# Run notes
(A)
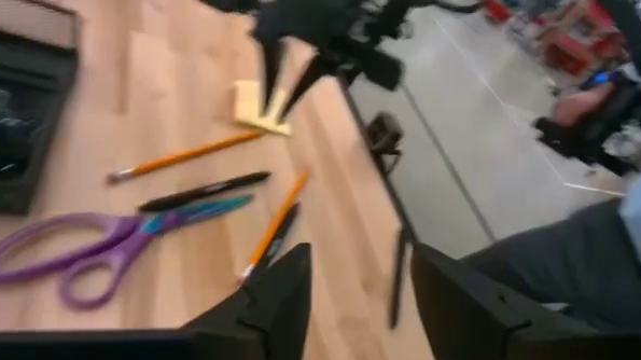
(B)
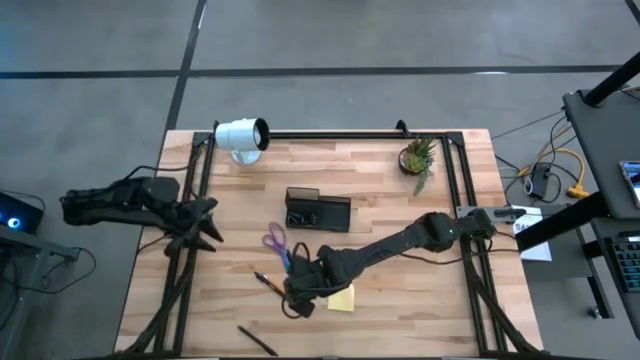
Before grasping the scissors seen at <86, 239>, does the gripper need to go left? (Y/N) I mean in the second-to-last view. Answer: Y
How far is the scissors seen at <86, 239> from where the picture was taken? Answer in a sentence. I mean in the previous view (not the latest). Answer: The depth is 24.1 cm.
